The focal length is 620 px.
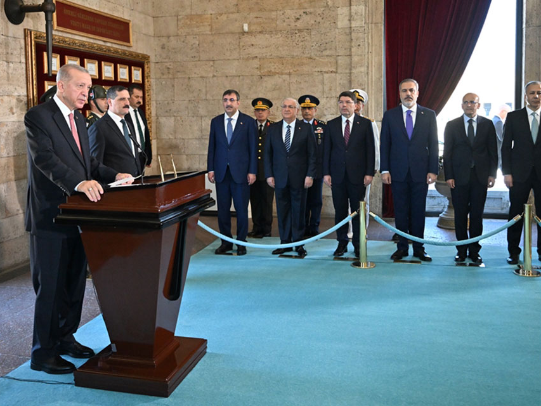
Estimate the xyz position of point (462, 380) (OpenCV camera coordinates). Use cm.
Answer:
(97, 89, 316)

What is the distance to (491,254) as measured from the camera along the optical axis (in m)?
6.25

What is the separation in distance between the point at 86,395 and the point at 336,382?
1.22 metres

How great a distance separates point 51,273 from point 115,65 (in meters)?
5.13

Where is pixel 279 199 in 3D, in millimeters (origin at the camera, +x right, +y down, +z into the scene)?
(91, -36, 6392)

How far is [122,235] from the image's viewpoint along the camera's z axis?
2877 mm

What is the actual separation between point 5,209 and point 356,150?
3.34m

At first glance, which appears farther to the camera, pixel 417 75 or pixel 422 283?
pixel 417 75

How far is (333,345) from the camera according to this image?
12.0ft

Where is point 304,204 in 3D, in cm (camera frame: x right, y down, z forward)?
(35, 2, 646)

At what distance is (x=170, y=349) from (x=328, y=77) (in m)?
5.89

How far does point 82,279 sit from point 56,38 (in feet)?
12.8

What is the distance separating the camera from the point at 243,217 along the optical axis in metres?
6.44

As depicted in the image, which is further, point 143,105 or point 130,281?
point 143,105

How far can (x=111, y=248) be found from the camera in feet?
9.55

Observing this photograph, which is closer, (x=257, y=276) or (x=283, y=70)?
(x=257, y=276)

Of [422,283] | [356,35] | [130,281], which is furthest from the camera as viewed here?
[356,35]

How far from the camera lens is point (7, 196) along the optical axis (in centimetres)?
576

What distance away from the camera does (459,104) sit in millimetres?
8562

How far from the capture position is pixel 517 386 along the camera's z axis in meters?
3.09

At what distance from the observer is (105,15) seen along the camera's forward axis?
747 cm

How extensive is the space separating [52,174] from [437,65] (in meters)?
6.56

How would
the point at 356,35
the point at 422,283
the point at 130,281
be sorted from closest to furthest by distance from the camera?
the point at 130,281 → the point at 422,283 → the point at 356,35
